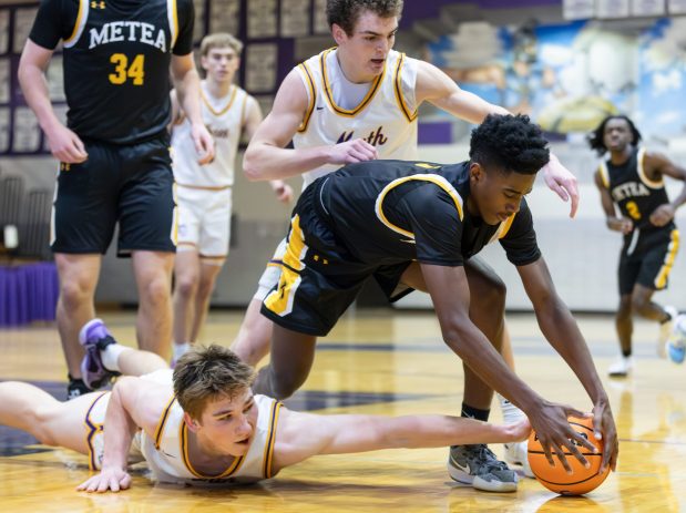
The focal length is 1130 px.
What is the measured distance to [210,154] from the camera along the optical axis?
558 centimetres

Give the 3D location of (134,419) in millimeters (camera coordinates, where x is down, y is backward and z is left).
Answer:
(570, -3938, 729)

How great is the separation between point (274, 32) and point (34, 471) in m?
12.7

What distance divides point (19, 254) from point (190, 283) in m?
7.45

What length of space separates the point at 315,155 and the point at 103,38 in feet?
5.78

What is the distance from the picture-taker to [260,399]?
3.83 meters

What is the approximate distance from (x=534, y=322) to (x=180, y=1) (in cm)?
937

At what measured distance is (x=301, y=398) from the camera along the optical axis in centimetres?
621

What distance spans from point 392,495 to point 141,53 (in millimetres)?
2720

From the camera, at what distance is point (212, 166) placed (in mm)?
8672

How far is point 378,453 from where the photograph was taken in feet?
15.3

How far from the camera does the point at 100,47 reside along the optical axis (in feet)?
17.6

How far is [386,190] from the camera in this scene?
3713 mm

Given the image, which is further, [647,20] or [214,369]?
[647,20]

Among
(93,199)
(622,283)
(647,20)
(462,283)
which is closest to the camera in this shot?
(462,283)

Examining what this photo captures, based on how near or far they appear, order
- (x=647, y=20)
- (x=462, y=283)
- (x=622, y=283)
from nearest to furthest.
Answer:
(x=462, y=283) < (x=622, y=283) < (x=647, y=20)

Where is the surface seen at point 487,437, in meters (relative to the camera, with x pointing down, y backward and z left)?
(0.58, -3.61, -0.46)

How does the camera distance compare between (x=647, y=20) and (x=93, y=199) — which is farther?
(x=647, y=20)

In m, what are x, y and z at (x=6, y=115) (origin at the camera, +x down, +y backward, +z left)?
(-2.22, -17.72, 5.30)

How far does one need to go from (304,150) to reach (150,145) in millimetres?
1529

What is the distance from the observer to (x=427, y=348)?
10.3 metres

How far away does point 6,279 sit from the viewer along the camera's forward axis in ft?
42.6

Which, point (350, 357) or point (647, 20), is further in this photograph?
point (647, 20)
